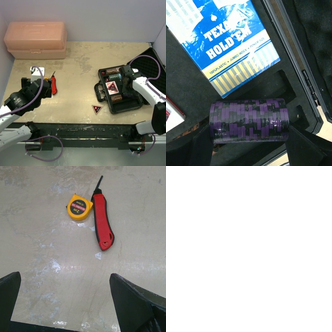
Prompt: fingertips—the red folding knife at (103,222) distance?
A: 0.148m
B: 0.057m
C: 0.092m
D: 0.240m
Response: D: 0.240m

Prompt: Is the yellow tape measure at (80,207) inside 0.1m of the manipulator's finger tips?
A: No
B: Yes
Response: A: No

